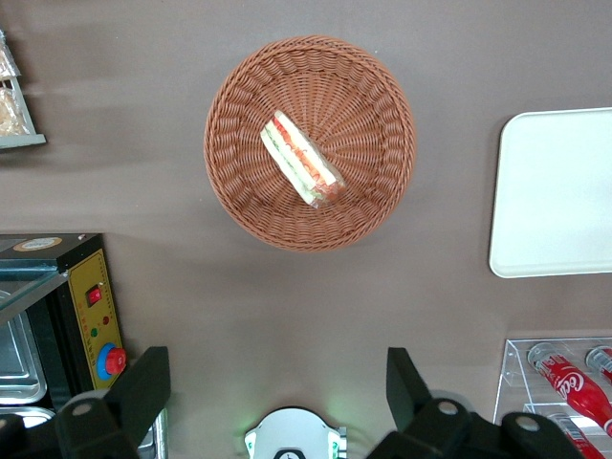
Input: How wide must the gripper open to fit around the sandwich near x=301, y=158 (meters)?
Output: 0.052 m.
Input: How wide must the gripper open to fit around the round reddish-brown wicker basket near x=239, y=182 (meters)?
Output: 0.291 m.
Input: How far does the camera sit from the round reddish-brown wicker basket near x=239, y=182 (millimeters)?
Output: 565 mm.
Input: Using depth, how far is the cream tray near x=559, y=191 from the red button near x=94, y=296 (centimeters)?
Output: 75.3 cm.
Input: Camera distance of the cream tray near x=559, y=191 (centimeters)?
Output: 58.4 cm.
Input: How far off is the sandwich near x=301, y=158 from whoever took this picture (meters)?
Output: 0.479 m.
